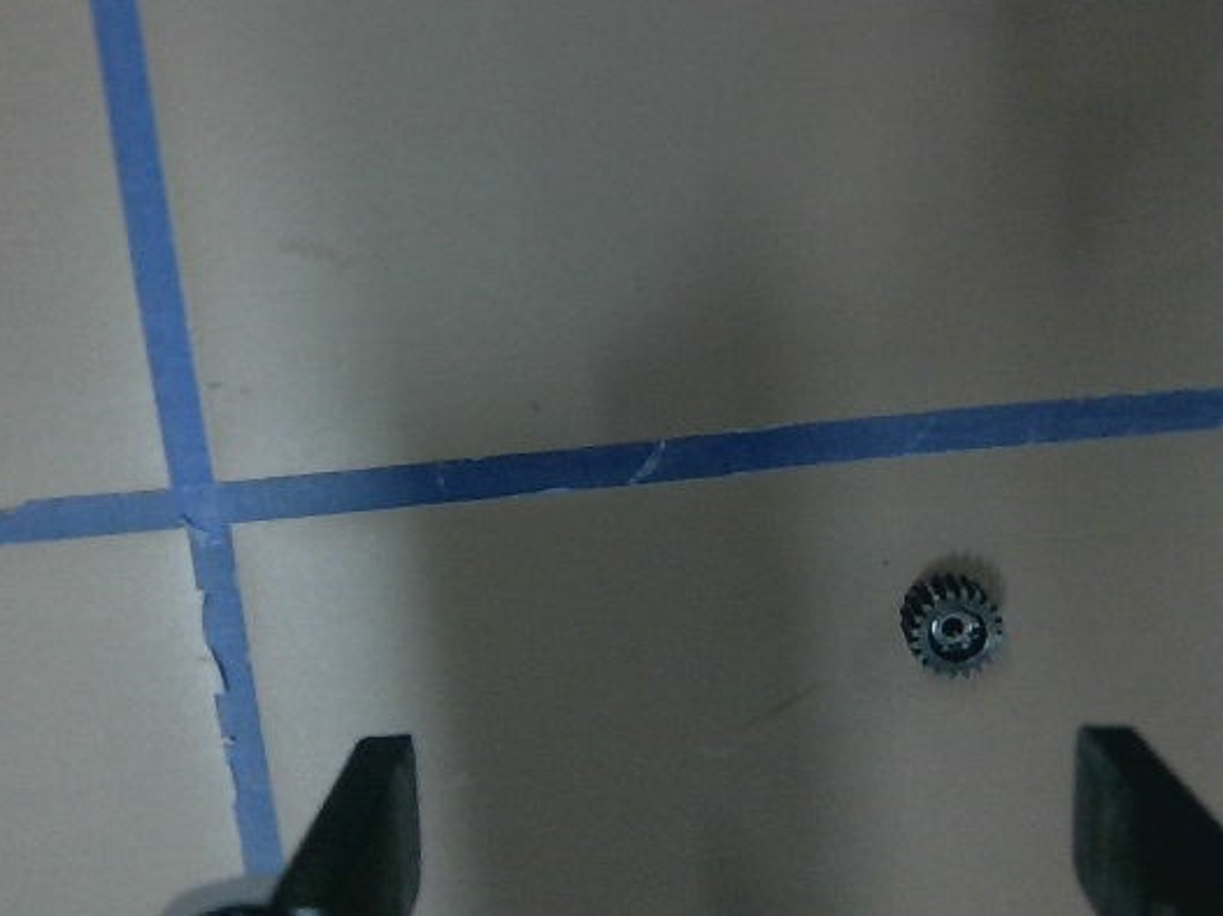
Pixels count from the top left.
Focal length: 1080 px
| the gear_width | 0.022 m |
